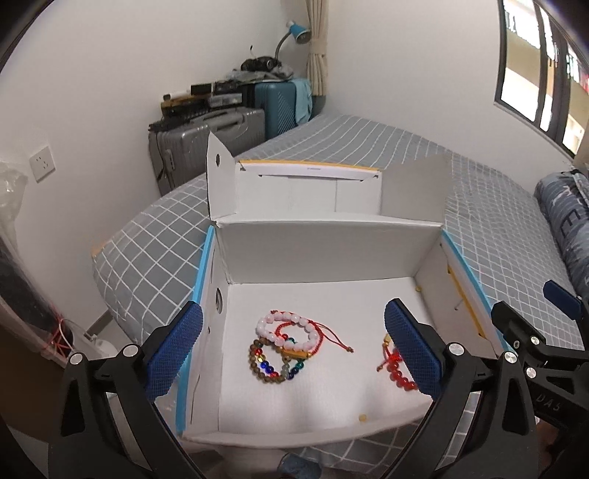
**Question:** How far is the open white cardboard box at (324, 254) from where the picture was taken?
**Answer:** 31.6 cm

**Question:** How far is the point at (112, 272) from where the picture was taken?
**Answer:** 33.8 cm

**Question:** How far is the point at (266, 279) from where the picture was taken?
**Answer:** 34.1 cm

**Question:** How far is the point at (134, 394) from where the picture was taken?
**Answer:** 4.3 cm

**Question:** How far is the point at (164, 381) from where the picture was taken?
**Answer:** 6.5 cm

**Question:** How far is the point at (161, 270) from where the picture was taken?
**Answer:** 34.5 cm

